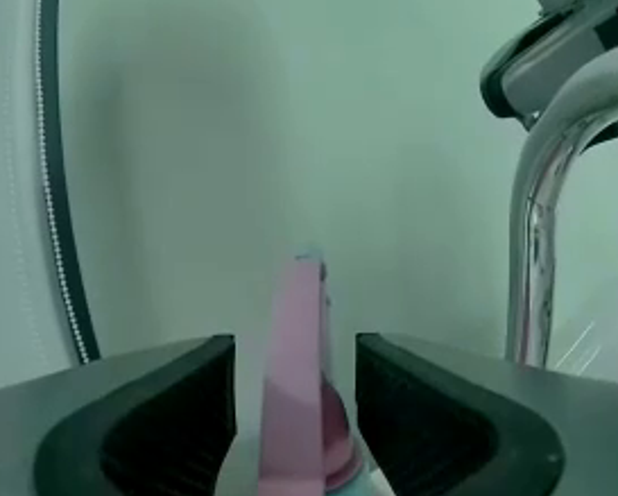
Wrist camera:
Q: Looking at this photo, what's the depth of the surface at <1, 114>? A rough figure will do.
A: 0.21 m.
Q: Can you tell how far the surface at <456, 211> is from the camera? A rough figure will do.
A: 0.50 m.
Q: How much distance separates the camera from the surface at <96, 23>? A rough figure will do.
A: 0.26 m.
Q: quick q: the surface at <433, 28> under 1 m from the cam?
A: Yes.
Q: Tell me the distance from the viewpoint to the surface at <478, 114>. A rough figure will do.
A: 0.51 m.
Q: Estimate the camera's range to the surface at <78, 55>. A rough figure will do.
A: 0.26 m.
